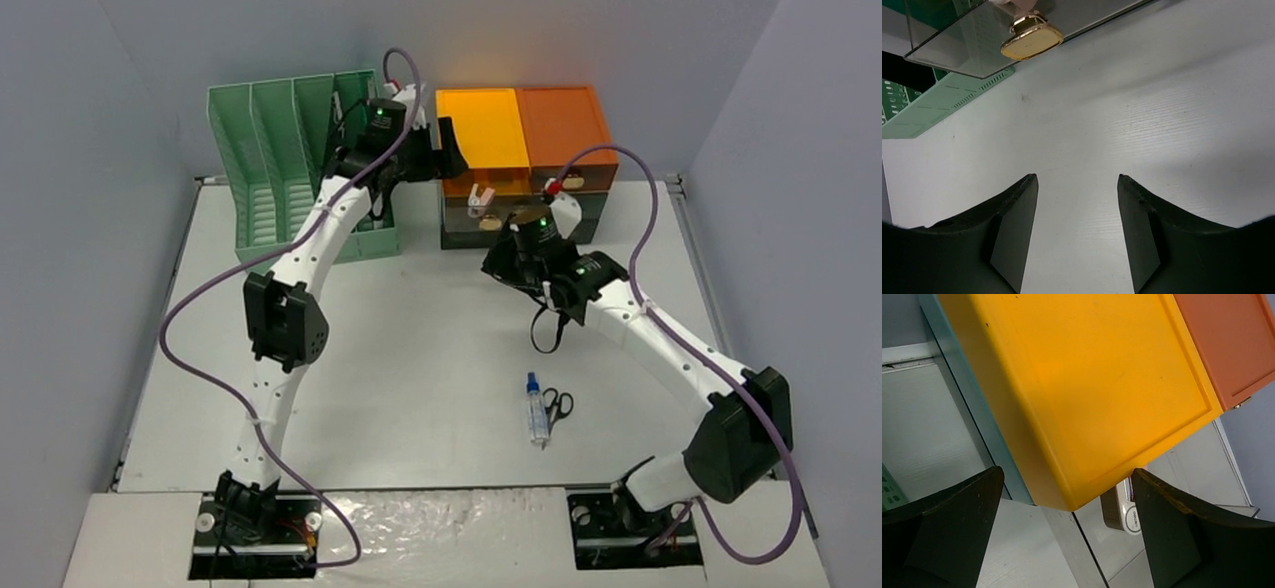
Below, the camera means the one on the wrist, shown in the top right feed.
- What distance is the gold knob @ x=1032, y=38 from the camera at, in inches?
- Approximately 5.6 inches
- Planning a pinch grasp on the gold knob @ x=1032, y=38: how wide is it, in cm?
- Approximately 3.4 centimeters
